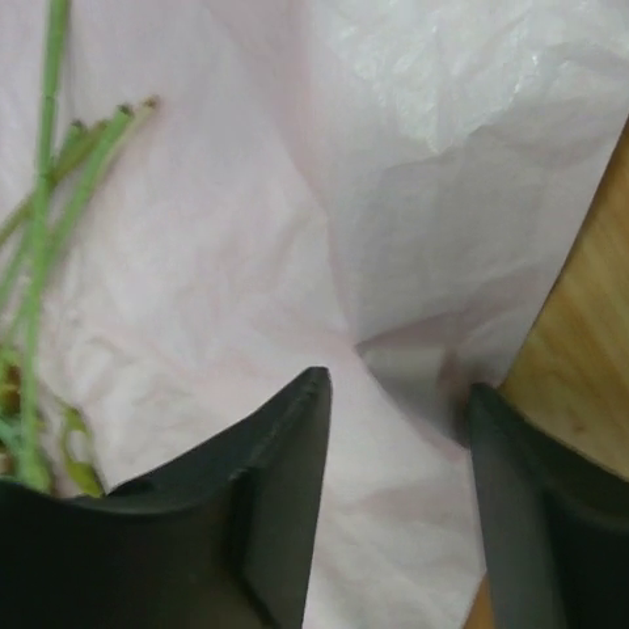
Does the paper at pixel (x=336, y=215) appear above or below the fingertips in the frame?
Above.
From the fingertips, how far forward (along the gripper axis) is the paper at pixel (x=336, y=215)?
Around 0.026 m.
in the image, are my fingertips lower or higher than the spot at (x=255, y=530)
Higher.
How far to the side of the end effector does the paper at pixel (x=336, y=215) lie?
Left by 0.015 m.
